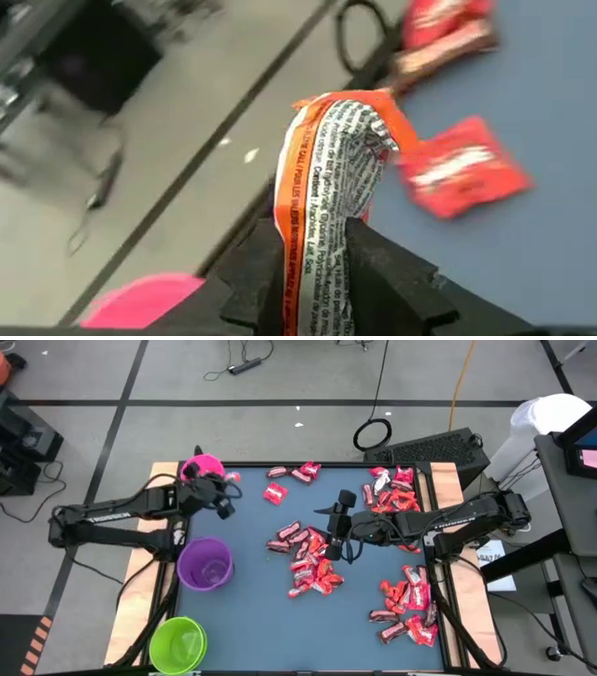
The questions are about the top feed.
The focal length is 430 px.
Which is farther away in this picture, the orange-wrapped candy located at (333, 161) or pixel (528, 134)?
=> Pixel (528, 134) is further away.
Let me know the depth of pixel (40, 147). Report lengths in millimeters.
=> The camera is 2394 millimeters from pixel (40, 147).
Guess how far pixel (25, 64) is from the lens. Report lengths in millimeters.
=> Around 2085 millimeters.
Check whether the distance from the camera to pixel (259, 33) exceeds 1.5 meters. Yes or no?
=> yes
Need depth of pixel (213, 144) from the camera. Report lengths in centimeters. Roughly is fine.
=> 175 centimeters or so.
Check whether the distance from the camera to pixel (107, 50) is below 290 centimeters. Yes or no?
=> yes
